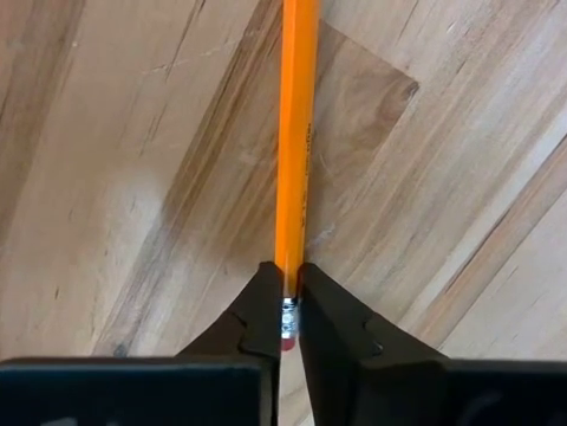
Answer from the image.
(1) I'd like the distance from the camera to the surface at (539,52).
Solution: 9.8 centimeters from the camera.
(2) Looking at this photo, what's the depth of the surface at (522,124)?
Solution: It's 10.6 centimeters away.
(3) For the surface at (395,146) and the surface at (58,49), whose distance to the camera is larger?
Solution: The surface at (395,146), it's more distant.
